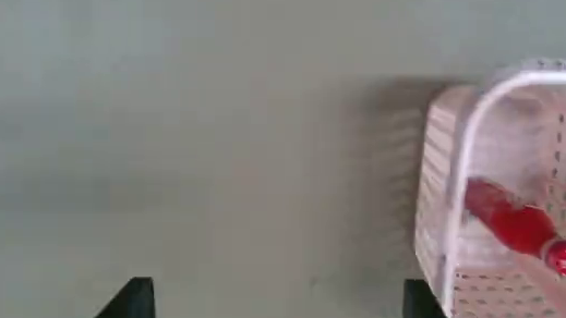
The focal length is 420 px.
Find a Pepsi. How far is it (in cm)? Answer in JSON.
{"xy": [520, 229], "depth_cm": 40.6}
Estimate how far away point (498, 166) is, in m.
0.521
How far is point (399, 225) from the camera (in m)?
0.540
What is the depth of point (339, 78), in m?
0.499
